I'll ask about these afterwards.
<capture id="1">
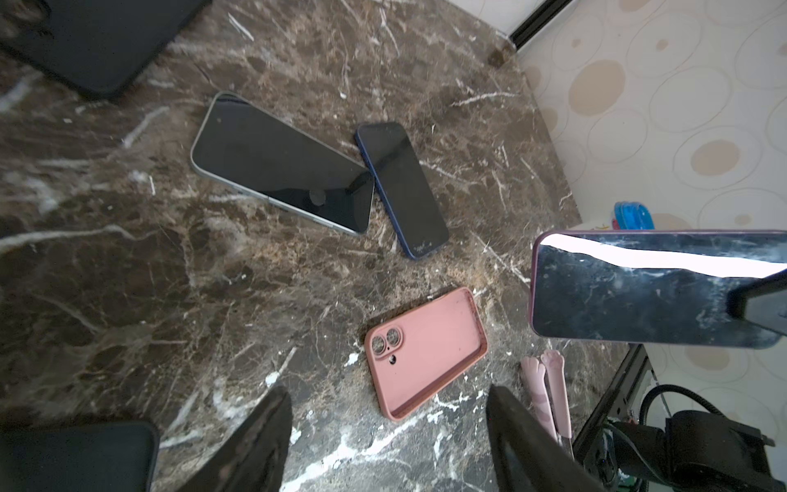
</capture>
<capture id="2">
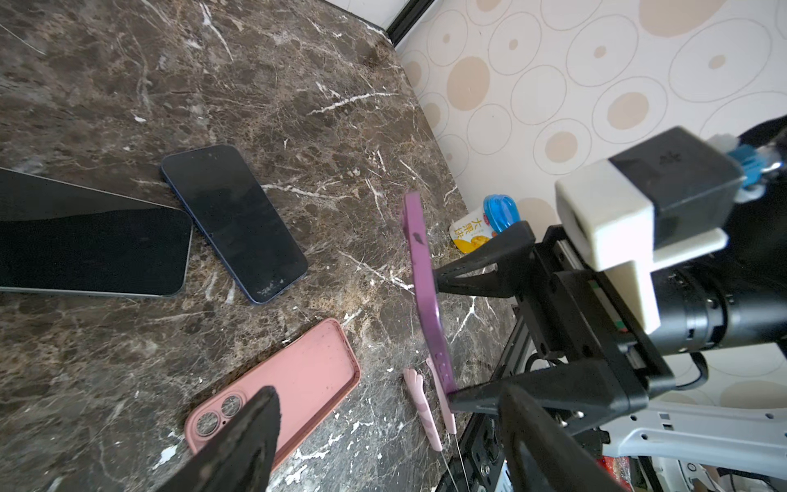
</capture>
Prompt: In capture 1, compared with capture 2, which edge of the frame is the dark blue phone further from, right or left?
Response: left

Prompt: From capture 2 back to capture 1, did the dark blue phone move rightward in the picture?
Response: yes

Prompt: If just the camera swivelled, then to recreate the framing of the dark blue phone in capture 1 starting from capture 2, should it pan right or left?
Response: left

